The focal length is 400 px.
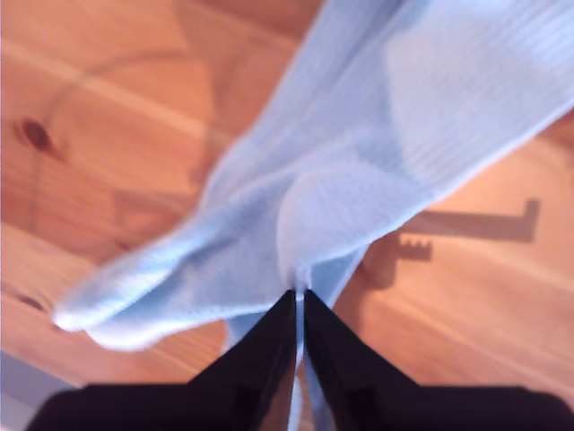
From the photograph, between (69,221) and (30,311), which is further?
(30,311)

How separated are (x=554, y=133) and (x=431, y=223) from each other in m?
0.06

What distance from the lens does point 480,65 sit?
147 mm

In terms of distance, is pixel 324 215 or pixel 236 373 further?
pixel 324 215

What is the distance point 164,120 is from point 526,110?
0.481 feet

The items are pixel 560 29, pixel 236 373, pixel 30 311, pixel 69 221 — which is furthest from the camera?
pixel 30 311

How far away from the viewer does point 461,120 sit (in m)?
0.15

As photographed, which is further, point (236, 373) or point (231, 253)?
point (231, 253)

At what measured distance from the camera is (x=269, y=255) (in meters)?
0.17

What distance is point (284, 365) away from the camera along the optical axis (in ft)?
0.32

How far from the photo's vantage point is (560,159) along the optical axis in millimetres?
156

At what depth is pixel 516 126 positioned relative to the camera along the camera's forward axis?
0.498 ft

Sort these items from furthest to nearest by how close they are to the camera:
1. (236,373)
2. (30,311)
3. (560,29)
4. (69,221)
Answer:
(30,311) > (69,221) > (560,29) > (236,373)

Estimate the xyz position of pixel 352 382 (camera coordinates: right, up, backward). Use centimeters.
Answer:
(1.1, -3.1, -7.7)

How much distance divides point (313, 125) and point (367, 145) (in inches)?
0.91

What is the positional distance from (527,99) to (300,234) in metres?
0.10

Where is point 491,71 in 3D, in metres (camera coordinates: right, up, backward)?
(0.071, 0.053, -0.147)

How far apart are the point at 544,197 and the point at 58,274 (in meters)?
0.23

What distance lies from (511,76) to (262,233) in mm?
112

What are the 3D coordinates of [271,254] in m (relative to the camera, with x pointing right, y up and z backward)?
(-0.009, -0.016, -0.175)

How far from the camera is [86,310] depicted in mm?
183

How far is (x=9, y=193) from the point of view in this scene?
209 millimetres

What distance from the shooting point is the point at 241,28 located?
0.17 meters
